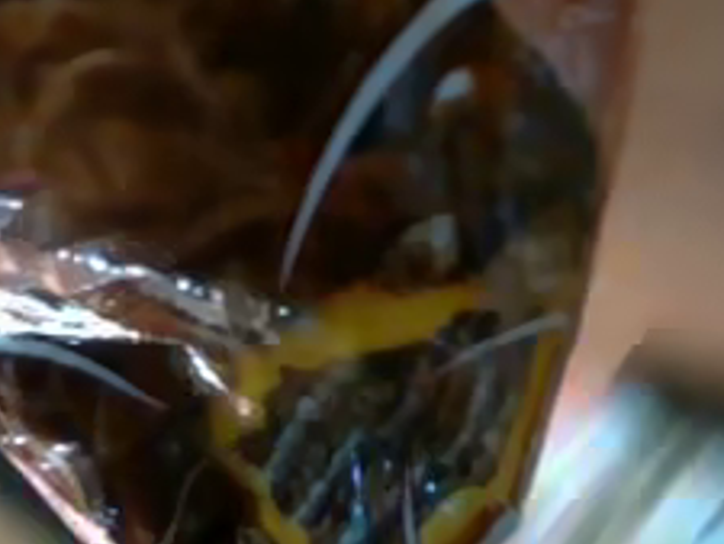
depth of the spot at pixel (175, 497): 7.3 cm.
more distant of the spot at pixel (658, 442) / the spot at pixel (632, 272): The spot at pixel (658, 442).
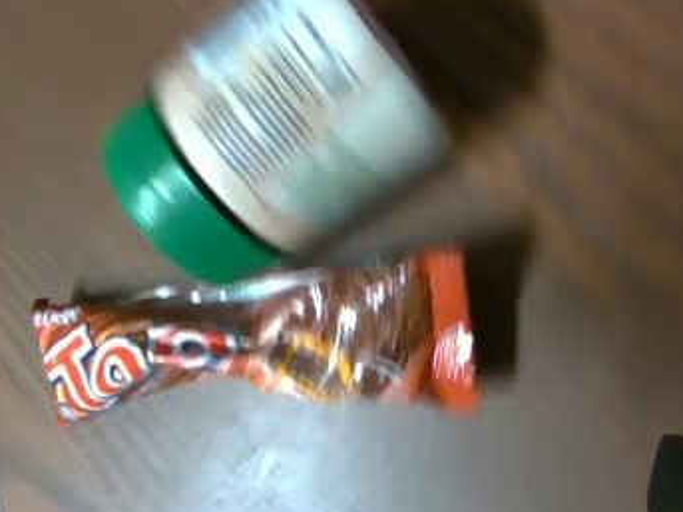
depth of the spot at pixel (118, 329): 21.2 cm.
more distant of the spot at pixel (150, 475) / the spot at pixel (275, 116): The spot at pixel (150, 475).
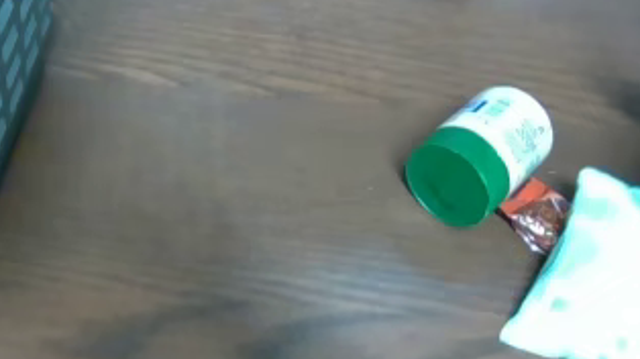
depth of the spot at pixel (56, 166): 45.2 cm.
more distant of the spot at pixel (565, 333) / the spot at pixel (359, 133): The spot at pixel (359, 133).
